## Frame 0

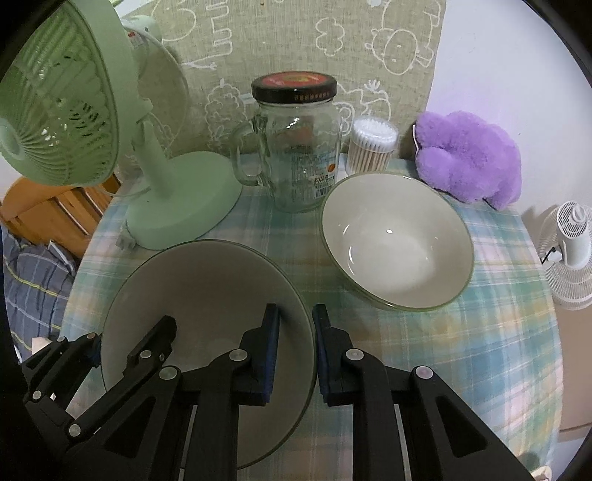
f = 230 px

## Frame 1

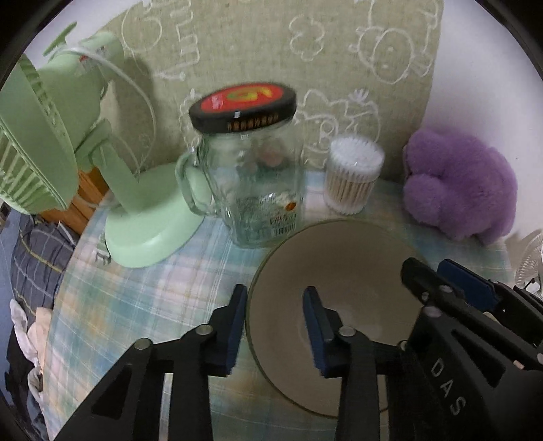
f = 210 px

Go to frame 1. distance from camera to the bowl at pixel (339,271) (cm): 14.4
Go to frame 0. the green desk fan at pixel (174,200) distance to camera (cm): 24.5
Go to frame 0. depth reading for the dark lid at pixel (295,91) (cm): 13.6
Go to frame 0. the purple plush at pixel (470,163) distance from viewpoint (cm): 21.9
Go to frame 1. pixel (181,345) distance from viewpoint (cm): 6.6
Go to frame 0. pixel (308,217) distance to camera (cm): 24.8
